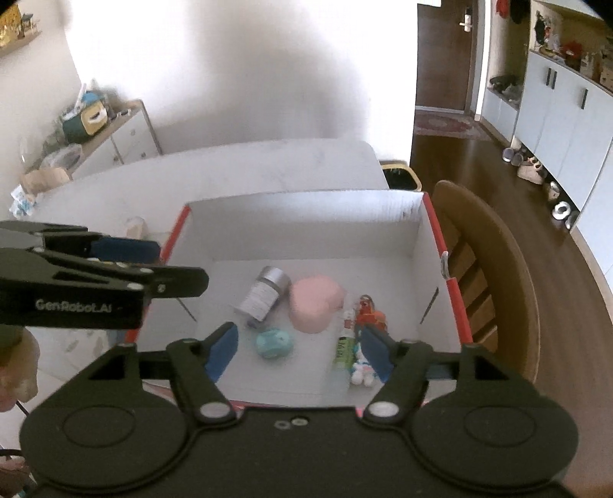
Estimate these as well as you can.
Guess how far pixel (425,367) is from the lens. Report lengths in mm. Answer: 75 millimeters
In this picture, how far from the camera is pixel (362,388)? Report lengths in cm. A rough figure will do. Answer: 26 centimeters
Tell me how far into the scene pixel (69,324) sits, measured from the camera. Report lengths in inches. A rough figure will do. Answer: 3 inches
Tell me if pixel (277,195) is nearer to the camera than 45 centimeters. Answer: yes
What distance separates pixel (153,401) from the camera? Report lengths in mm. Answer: 55 millimeters
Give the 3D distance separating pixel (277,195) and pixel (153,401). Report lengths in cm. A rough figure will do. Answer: 27 centimeters
